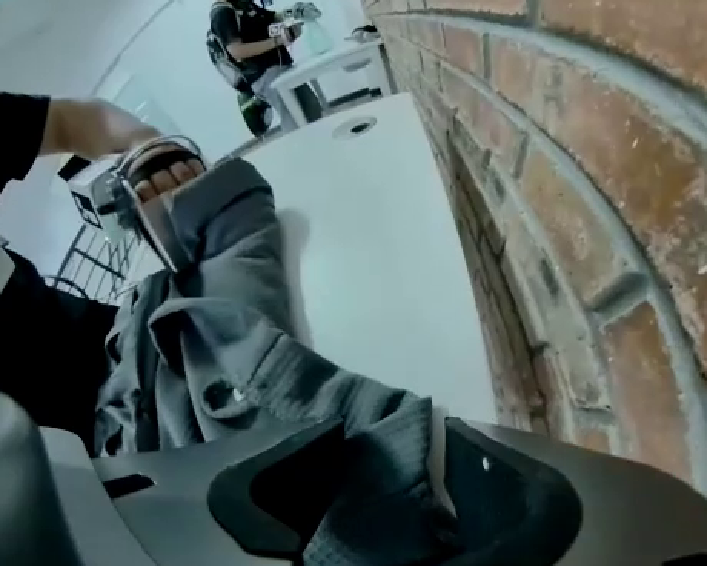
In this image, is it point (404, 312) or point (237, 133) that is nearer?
point (404, 312)

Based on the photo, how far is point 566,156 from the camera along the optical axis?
0.279 ft

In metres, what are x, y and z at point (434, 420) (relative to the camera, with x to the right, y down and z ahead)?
(0.041, 0.072, 0.105)

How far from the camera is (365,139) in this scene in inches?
10.84

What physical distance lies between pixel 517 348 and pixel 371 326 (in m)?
0.196

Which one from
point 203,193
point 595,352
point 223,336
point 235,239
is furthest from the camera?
point 203,193

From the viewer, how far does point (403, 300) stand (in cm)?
14.8

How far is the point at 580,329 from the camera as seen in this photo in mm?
100

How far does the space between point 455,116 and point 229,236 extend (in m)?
0.304

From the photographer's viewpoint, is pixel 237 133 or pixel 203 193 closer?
pixel 203 193

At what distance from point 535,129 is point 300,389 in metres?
0.208

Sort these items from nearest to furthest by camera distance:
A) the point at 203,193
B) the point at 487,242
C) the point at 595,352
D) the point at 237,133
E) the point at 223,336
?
the point at 595,352
the point at 223,336
the point at 203,193
the point at 487,242
the point at 237,133

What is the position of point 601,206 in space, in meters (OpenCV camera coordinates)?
(0.111, -0.039, 0.069)

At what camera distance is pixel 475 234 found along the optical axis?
321mm

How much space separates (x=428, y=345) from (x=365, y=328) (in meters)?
0.043

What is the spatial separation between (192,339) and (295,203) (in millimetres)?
170

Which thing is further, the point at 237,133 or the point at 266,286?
the point at 237,133

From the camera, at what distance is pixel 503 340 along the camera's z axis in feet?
0.877

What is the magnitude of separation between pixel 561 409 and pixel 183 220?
0.373 m

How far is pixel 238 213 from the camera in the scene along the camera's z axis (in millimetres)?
178

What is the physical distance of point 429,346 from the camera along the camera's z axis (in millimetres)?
126

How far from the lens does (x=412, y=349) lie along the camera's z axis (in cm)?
13.0

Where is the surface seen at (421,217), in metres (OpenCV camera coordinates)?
(0.053, -0.052, 0.176)
